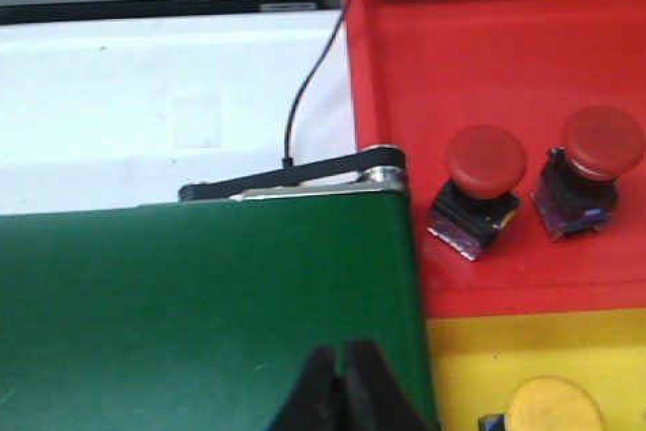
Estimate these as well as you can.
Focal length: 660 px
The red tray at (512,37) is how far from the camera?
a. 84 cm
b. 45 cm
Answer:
b.
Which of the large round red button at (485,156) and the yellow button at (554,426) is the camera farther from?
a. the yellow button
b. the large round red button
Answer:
b.
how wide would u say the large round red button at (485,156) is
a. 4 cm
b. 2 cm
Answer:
a.
